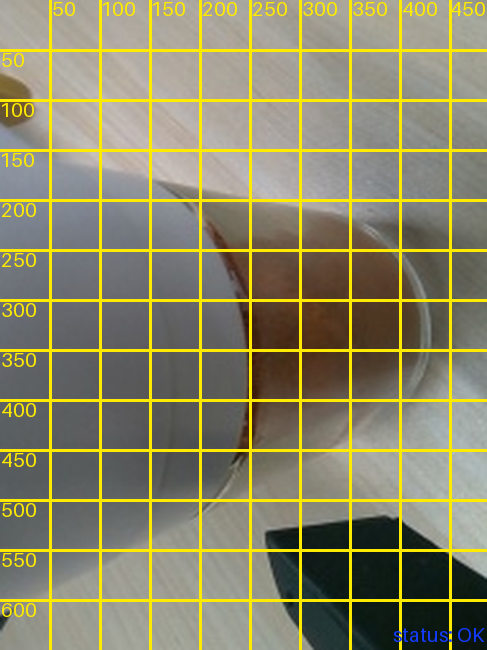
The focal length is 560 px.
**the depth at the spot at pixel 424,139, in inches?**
7.1

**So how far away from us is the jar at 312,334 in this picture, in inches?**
4.9

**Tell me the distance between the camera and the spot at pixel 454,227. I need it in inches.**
6.9

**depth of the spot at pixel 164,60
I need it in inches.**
9.7

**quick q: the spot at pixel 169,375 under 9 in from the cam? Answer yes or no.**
yes

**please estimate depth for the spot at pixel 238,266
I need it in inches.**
4.3

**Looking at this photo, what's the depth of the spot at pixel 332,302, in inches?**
5.2

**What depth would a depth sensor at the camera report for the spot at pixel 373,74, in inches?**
7.4

